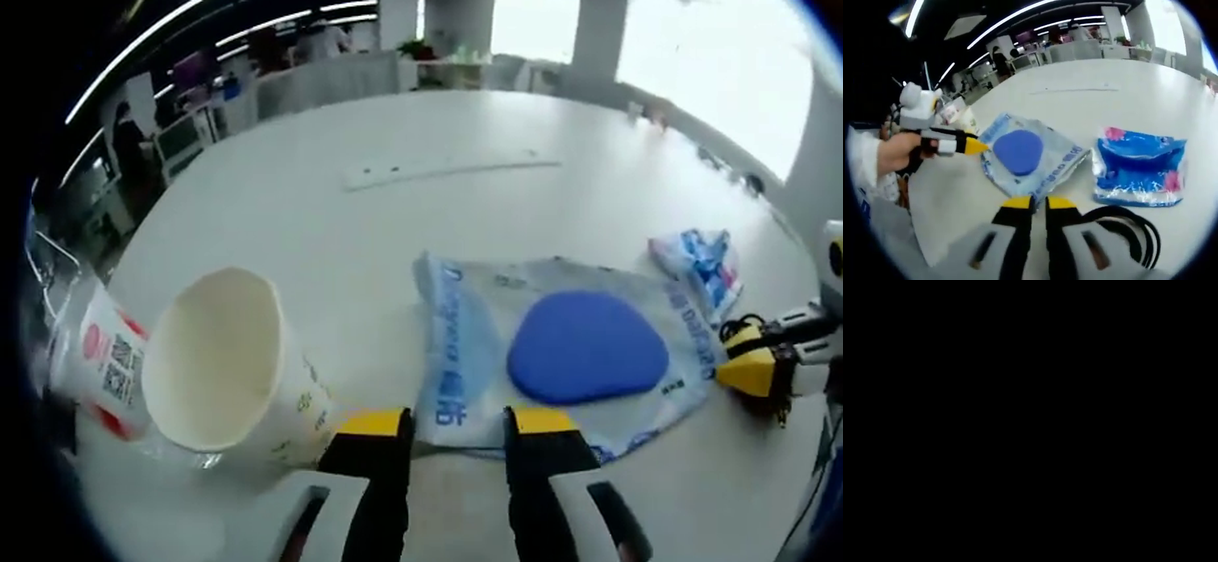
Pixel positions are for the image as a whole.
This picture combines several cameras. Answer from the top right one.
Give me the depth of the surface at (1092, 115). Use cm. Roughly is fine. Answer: approximately 21cm
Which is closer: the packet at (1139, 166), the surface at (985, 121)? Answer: the packet at (1139, 166)
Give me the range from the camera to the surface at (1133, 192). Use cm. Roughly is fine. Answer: approximately 9cm
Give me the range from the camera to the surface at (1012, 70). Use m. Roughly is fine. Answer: approximately 2.78m
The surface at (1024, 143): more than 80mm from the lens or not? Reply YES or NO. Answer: YES
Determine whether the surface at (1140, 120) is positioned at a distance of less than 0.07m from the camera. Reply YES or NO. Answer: NO
